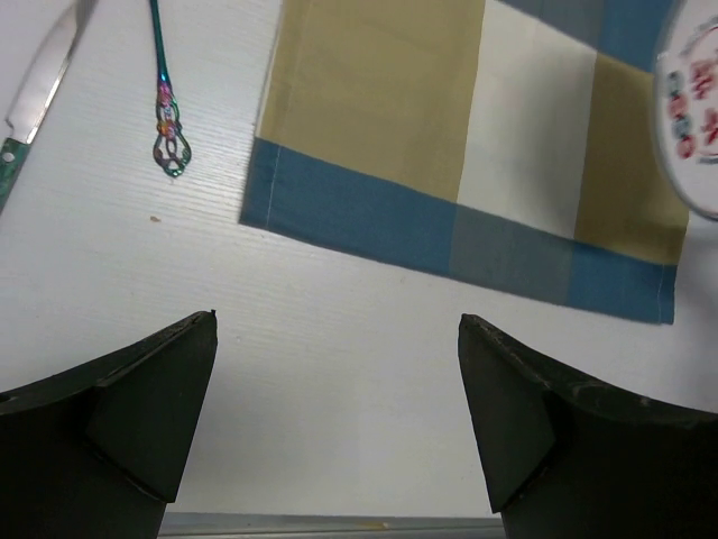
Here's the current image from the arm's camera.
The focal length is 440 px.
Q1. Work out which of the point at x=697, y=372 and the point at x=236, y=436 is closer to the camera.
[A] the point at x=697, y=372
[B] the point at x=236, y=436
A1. [B] the point at x=236, y=436

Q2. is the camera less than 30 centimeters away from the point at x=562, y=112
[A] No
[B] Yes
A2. [A] No

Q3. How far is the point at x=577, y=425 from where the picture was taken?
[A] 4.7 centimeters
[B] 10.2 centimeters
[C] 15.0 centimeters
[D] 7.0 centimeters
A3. [D] 7.0 centimeters

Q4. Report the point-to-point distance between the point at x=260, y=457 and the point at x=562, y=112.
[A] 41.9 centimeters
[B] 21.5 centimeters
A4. [A] 41.9 centimeters

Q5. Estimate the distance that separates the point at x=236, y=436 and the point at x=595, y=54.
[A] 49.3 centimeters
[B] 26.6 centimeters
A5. [A] 49.3 centimeters

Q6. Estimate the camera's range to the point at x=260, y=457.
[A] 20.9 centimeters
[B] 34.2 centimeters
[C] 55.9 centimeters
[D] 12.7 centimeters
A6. [B] 34.2 centimeters

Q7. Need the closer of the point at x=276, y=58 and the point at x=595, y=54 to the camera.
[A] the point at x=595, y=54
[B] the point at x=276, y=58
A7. [B] the point at x=276, y=58

